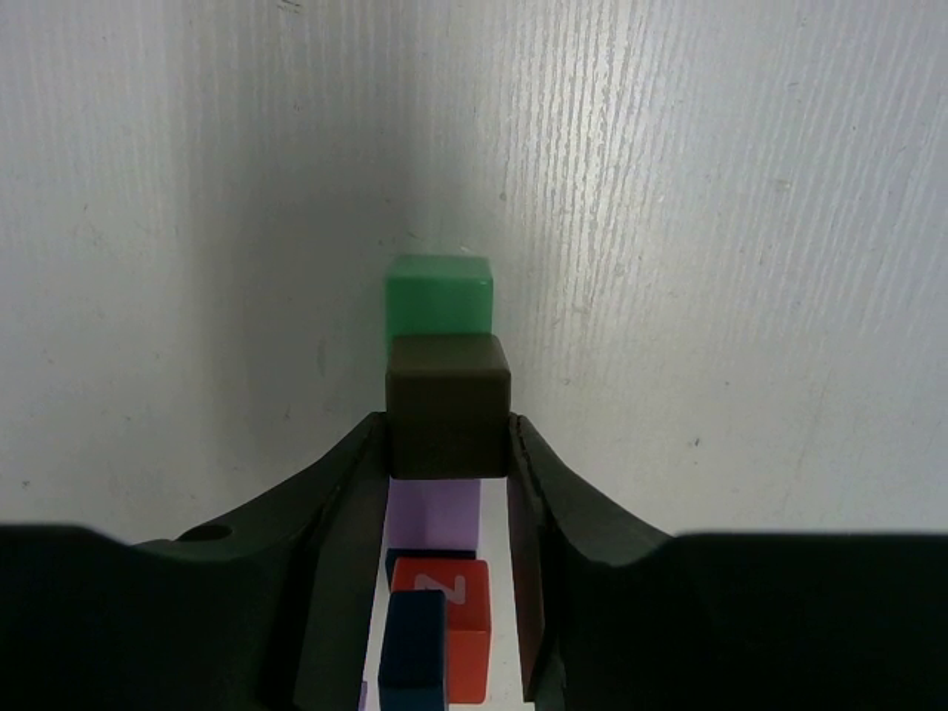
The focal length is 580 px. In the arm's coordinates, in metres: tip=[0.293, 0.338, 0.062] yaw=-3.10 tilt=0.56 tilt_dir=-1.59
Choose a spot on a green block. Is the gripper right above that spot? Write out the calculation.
Green block: pixel (439, 298)
Where the gripper would land: (449, 428)
Gap right in the image ~ -0.003 m
Gap up in the image ~ 0.030 m
Image right, in the arm's axes = (cos(yaw), sin(yaw)) = (cos(-3.10), sin(-3.10)) = (-0.999, -0.042)
Image up, in the arm's axes = (-sin(yaw), cos(yaw)) = (0.042, -0.999)
Move = gap right * image right + gap up * image up = -0.003 * (-0.999, -0.042) + 0.030 * (0.042, -0.999) = (0.004, -0.030) m
Goal = tip + move = (0.293, 0.338) + (0.004, -0.030) = (0.297, 0.308) m
Distance to move = sqrt(0.004**2 + (-0.030)**2) = 0.030 m
Lined up (within 0.02 m)? 0.030 >= 0.02, so no
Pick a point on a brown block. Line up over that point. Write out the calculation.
Brown block: pixel (451, 403)
Where the gripper would land: (449, 428)
Gap right in the image ~ 0.000 m
Gap up in the image ~ 0.010 m
Image right, in the arm's axes = (cos(yaw), sin(yaw)) = (cos(-3.10), sin(-3.10)) = (-0.999, -0.042)
Image up, in the arm's axes = (-sin(yaw), cos(yaw)) = (0.042, -0.999)
Move = gap right * image right + gap up * image up = 0.000 * (-0.999, -0.042) + 0.010 * (0.042, -0.999) = (0.000, -0.010) m
Goal = tip + move = (0.293, 0.338) + (0.000, -0.010) = (0.293, 0.328) m
Distance to move = sqrt(0.000**2 + (-0.010)**2) = 0.010 m
Lined up already (within 0.02 m)? 0.010 < 0.02, so yes
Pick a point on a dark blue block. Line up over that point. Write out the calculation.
Dark blue block: pixel (414, 652)
Where the gripper would land: (449, 428)
Gap right in the image ~ -0.009 m
Gap up in the image ~ -0.042 m
Image right, in the arm's axes = (cos(yaw), sin(yaw)) = (cos(-3.10), sin(-3.10)) = (-0.999, -0.042)
Image up, in the arm's axes = (-sin(yaw), cos(yaw)) = (0.042, -0.999)
Move = gap right * image right + gap up * image up = -0.009 * (-0.999, -0.042) + (-0.042) * (0.042, -0.999) = (0.007, 0.042) m
Goal = tip + move = (0.293, 0.338) + (0.007, 0.042) = (0.300, 0.380) m
Distance to move = sqrt(0.007**2 + 0.042**2) = 0.043 m
Lined up already (within 0.02 m)? 0.043 >= 0.02, so no
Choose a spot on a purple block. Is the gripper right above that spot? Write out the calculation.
Purple block: pixel (433, 516)
Where the gripper would land: (449, 428)
Gap right in the image ~ -0.006 m
Gap up in the image ~ -0.040 m
Image right, in the arm's axes = (cos(yaw), sin(yaw)) = (cos(-3.10), sin(-3.10)) = (-0.999, -0.042)
Image up, in the arm's axes = (-sin(yaw), cos(yaw)) = (0.042, -0.999)
Move = gap right * image right + gap up * image up = -0.006 * (-0.999, -0.042) + (-0.040) * (0.042, -0.999) = (0.004, 0.040) m
Goal = tip + move = (0.293, 0.338) + (0.004, 0.040) = (0.297, 0.378) m
Distance to move = sqrt(0.004**2 + 0.040**2) = 0.040 m
Lined up (within 0.02 m)? 0.040 >= 0.02, so no
